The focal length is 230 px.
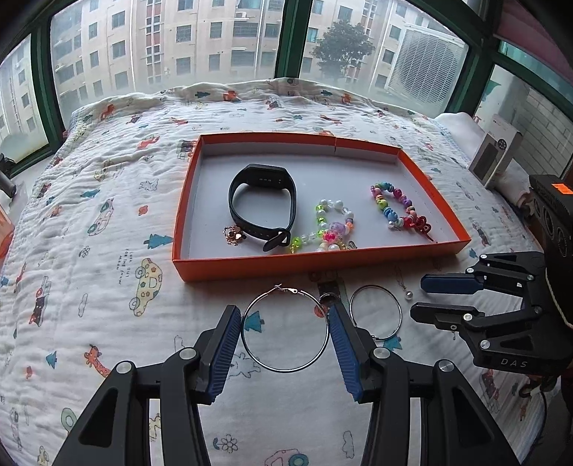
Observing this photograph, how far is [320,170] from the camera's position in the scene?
0.921 ft

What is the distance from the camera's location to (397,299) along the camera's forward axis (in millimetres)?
175

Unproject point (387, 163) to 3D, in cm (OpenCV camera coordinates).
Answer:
(16.2, -11.4, 32.9)

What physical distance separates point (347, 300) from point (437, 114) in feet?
2.659

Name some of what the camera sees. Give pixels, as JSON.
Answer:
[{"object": "large hoop earring", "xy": [285, 328]}]

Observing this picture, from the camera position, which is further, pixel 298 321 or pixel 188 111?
pixel 188 111

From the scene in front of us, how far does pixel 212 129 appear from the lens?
324mm

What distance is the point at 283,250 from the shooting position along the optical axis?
0.631 ft

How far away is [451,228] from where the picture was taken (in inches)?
9.07

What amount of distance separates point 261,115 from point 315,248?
298 mm

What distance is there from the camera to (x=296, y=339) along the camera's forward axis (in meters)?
0.145

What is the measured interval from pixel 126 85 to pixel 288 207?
502mm

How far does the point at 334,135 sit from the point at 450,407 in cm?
39.3

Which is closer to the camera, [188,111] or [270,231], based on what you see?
[270,231]

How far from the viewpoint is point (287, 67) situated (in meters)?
0.405

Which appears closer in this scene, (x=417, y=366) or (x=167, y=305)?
(x=417, y=366)

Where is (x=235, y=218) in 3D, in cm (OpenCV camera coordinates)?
(-4.5, -1.3, 19.4)

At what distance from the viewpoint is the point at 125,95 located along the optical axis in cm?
33.5
